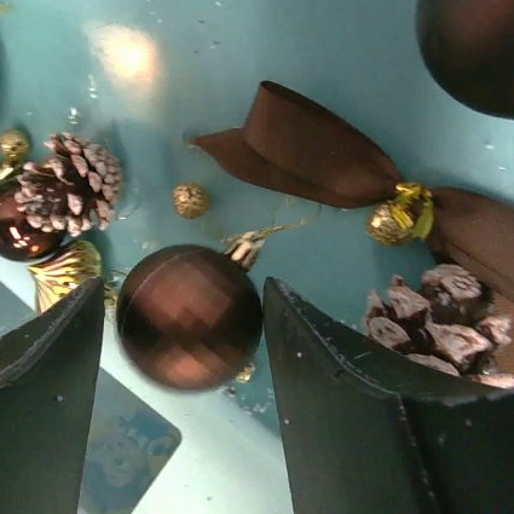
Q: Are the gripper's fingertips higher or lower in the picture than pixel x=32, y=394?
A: In the picture, the gripper's fingertips appear higher than pixel x=32, y=394.
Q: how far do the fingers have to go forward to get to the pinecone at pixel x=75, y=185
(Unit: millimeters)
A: The pinecone at pixel x=75, y=185 is 44 mm ahead.
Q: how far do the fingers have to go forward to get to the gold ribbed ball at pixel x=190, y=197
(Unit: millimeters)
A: The gold ribbed ball at pixel x=190, y=197 is 42 mm ahead.
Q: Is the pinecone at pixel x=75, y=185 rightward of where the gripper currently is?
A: No.
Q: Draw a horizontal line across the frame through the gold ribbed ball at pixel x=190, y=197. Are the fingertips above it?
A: No.
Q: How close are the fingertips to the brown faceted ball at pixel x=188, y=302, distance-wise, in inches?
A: 0.7 in, roughly.
